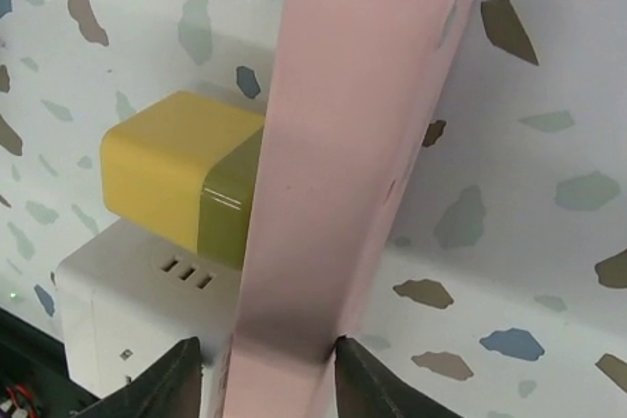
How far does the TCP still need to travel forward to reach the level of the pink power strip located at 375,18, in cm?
0.8 cm or so.
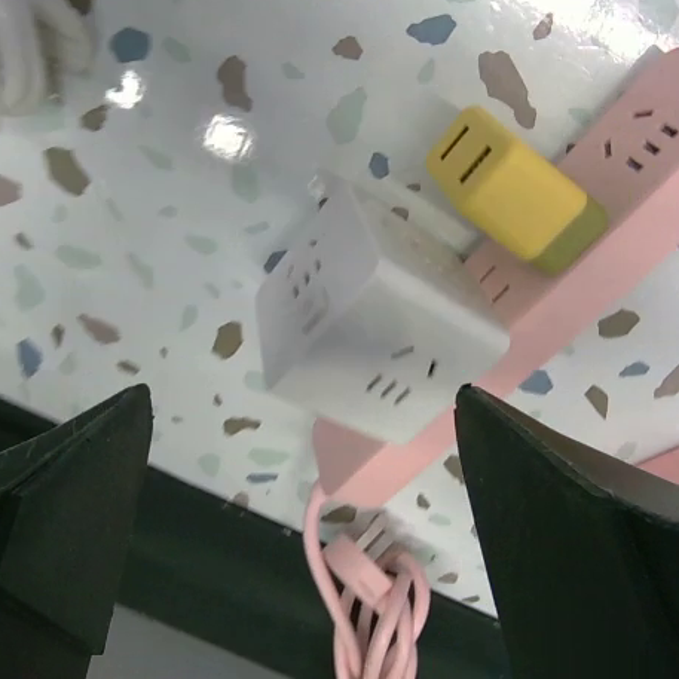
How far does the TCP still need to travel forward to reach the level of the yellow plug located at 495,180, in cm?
5.5 cm or so.
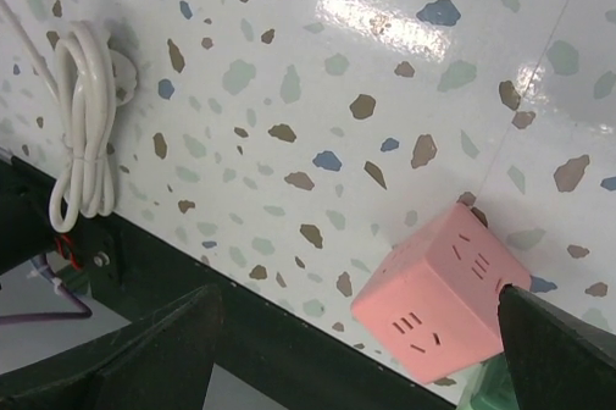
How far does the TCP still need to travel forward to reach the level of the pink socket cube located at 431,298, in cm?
3.7 cm or so.
